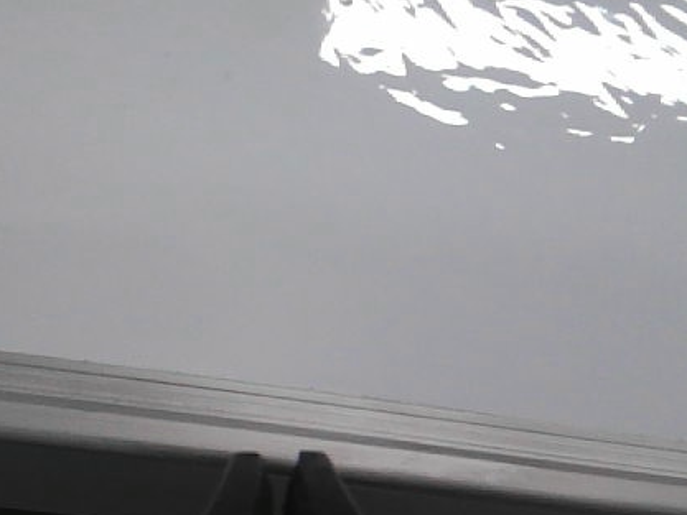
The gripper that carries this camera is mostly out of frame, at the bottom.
How far from the tips of my gripper is the edge strip at (249, 412)? Answer in a sentence. -> The fingertips are 8.0 centimetres from the edge strip at (249, 412).
